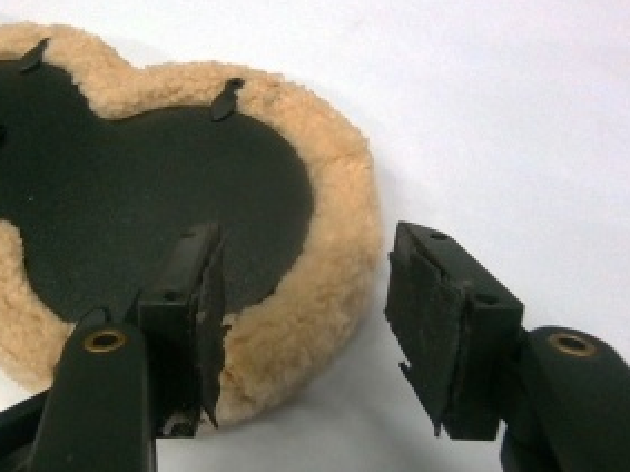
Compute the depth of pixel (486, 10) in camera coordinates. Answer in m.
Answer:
Roughly 0.248 m.
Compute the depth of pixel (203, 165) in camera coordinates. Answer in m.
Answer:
Roughly 0.155 m.
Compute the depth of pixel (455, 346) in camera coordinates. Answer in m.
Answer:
Roughly 0.078 m.
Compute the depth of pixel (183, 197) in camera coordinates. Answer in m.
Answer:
Roughly 0.148 m.
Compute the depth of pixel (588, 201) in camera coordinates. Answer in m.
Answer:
Roughly 0.182 m.
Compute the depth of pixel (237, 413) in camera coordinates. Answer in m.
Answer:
Roughly 0.121 m.
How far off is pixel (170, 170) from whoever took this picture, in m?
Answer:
0.155 m, roughly.
